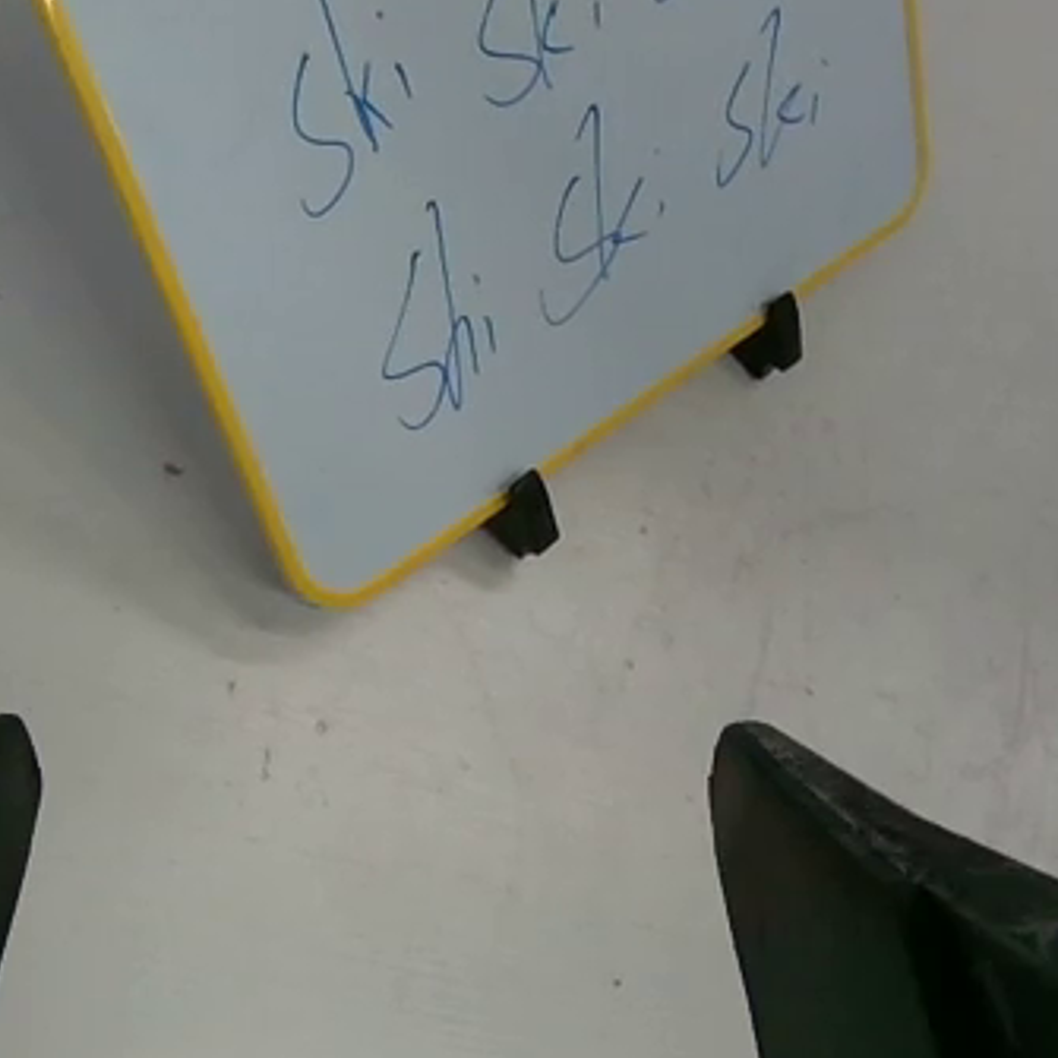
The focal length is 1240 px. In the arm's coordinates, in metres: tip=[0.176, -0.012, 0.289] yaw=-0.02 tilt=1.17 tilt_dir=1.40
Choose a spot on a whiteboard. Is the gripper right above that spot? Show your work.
Whiteboard: at (481, 121)
Spot straight below the gripper: (114, 867)
Offset right in the image ≈ 0.088 m
Offset up in the image ≈ 0.229 m
Image right, in the arm's axes = (cos(yaw), sin(yaw)) = (cos(-0.02), sin(-0.02)) = (1.000, -0.020)
Image up, in the arm's axes = (-sin(yaw), cos(yaw)) = (0.020, 1.000)
Move = offset right × image right + offset up × image up = 0.088 × (1.000, -0.020) + 0.229 × (0.020, 1.000) = (0.093, 0.227) m
Target = tip + move = (0.176, -0.012) + (0.093, 0.227) = (0.269, 0.215) m
Distance to move = √(0.093² + 0.227²) = 0.245 m
Lined up (within 0.02 m)? 0.245 ≥ 0.02, so no
